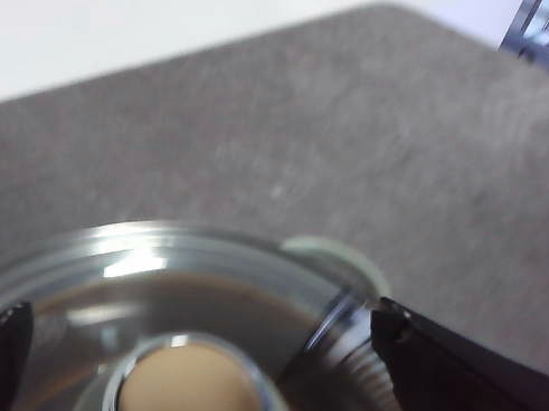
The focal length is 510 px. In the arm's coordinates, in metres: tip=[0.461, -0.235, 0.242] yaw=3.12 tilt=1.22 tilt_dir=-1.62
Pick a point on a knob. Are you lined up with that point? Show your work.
Knob: at (187, 410)
Where the gripper would land, going straight down: (197, 380)
Gap right in the picture ≈ -0.003 m
Gap up in the picture ≈ -0.009 m
Picture right, in the arm's axes = (cos(yaw), sin(yaw)) = (cos(3.12), sin(3.12)) = (-1.000, 0.022)
Picture up, in the arm's axes = (-sin(yaw), cos(yaw)) = (-0.022, -1.000)
Move = gap right · picture right + gap up · picture up = -0.003 · (-1.000, 0.022) + (-0.009) · (-0.022, -1.000) = (0.003, 0.009) m
New position = tip + move = (0.461, -0.235) + (0.003, 0.009) = (0.464, -0.226) m
Length of the move = √(0.003² + 0.009²) = 0.009 m
Lined up (within 0.02 m)? 0.009 < 0.02, so yes
